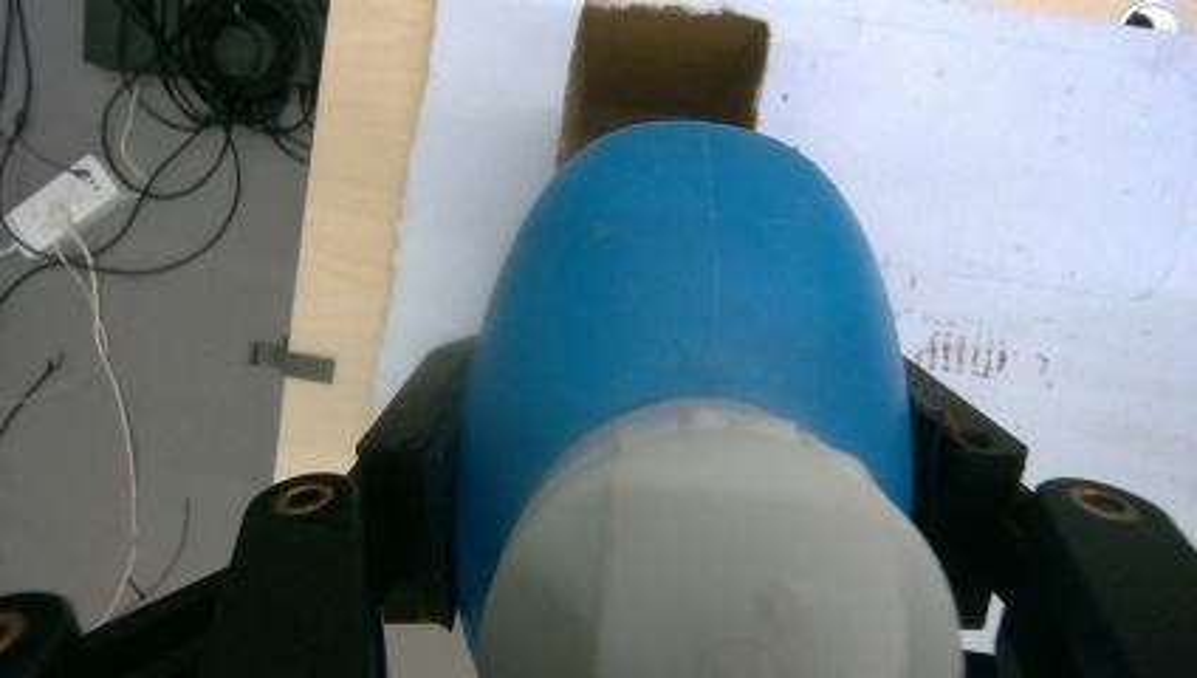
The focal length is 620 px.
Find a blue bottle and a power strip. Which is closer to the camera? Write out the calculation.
Blue bottle: pixel (684, 326), depth ≈ 6.8 cm
Power strip: pixel (66, 204), depth ≈ 113.9 cm
Compare the depths: 6.8 < 113.9
Closer to the camera: blue bottle
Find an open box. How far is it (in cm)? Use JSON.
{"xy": [664, 72], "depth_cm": 38.1}
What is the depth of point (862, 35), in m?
0.469
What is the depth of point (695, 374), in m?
0.065
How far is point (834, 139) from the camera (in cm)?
47.3
